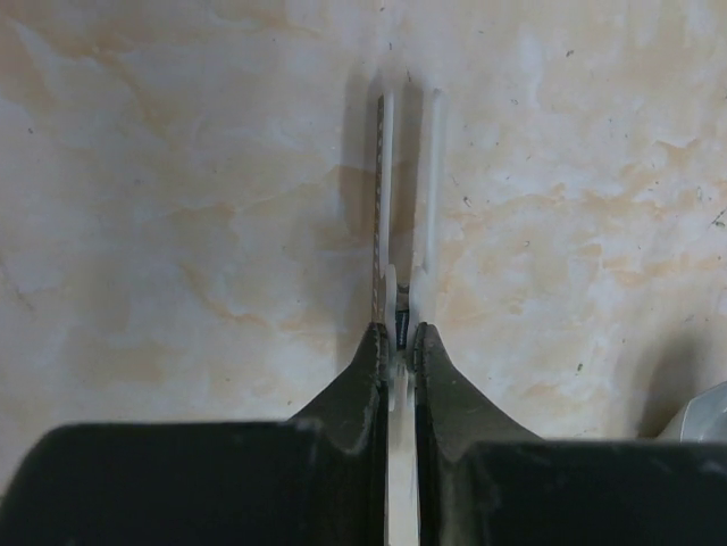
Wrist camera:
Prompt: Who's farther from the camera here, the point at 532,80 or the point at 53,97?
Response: The point at 532,80 is the more distant one.

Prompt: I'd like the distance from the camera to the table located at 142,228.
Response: It's about 0.156 meters away.

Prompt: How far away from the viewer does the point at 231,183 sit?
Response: 0.161 meters.

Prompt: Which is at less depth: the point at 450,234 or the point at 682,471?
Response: That's the point at 682,471.

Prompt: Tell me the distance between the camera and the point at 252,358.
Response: The camera is 0.179 meters from the point at 252,358.

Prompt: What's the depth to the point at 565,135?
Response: 0.194 meters from the camera.

